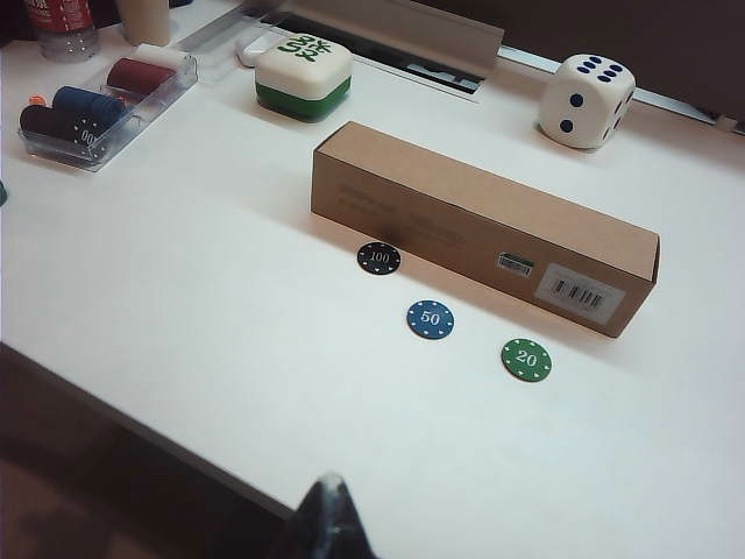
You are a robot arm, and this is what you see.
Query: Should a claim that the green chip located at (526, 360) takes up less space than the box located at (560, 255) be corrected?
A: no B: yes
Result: A
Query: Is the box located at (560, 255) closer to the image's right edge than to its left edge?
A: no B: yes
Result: B
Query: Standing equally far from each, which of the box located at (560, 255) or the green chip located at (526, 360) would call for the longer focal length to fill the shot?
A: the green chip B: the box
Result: A
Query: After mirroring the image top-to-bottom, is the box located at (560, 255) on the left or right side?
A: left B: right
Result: B
